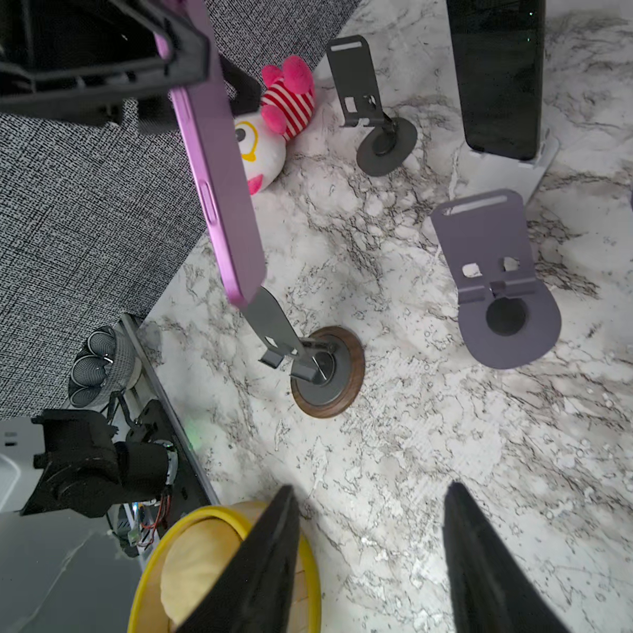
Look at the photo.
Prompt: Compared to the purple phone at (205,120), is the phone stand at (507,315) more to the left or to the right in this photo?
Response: right

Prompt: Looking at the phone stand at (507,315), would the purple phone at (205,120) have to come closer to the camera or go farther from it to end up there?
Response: farther

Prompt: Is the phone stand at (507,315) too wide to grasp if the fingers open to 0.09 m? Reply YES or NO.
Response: NO

